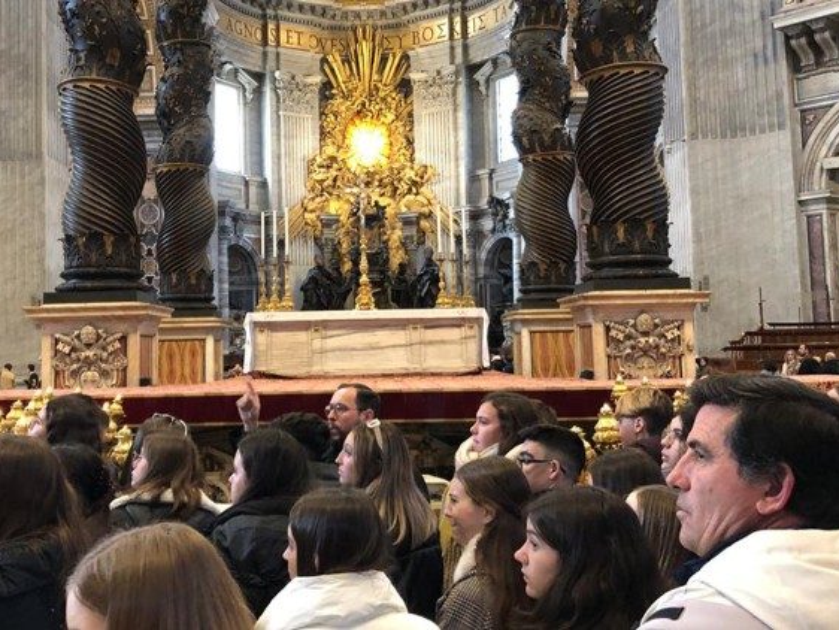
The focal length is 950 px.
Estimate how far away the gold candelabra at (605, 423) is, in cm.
456.6
